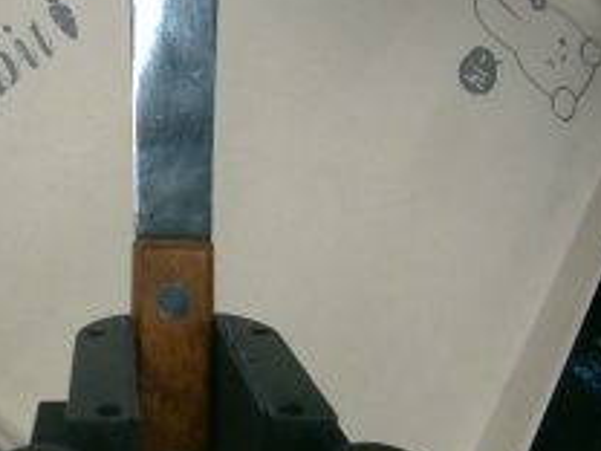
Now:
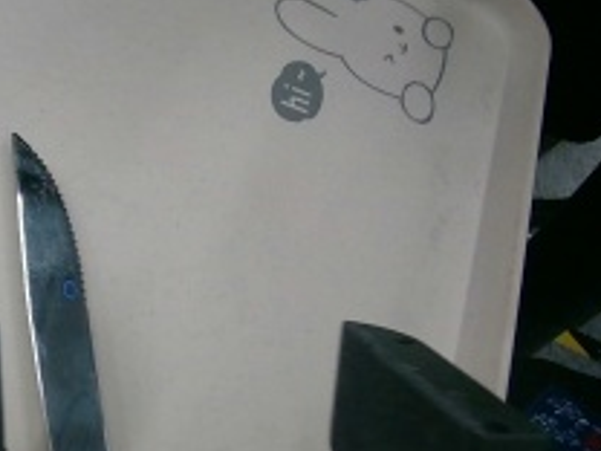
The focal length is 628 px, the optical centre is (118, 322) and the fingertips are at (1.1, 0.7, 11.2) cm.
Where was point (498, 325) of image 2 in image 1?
[583, 288]
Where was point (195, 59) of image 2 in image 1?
[409, 25]
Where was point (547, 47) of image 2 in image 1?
out of view
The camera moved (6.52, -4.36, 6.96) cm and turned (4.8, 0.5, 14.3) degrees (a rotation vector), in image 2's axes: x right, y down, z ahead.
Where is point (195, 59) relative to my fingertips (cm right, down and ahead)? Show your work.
Match in image 1: (409, 25)
Lens distortion: small
With the camera's turn undone = (409, 25) rotated by (-4.8, -0.5, -14.3) degrees = (319, 29)
Disparity in x = 319 - 195 = 124 px
Pixels from centre = 319 - 118 = 201 px
Depth = (focal length * move right - pixels from centre * move ahead) / disparity = (628 * 6.52 - 201 * 6.96) / 124 = (4094.56 - 1398.96) / 124 = 2695.6 / 124 = 21.7 cm
Right of the camera = (x - centre x) * depth / focal length = (195 - 118) * 21.7 / 628 = 2.7 cm
Down from the camera = (y - centre y) * depth / focal length = (59 - 322) * 21.7 / 628 = -9.1 cm
Offset = (right, down, depth) - fingertips = (2.7, -9.1, 21.7) - (1.1, 0.7, 11.2) = (1.6, -9.8, 10.5) cm
Is that point where the fingertips would close? no
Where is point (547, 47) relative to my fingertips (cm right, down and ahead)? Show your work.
Match in image 1: out of view, so can't triangulate
Estimated depth: about 24.5 cm
Right of the camera: about 17.0 cm
Down from the camera: about -10.9 cm
Offset = (right, down, depth) - fingertips = (17.0, -10.9, 24.5) - (1.1, 0.7, 11.2) = (15.9, -11.6, 13.3) cm
Is that point where the fingertips would close? no
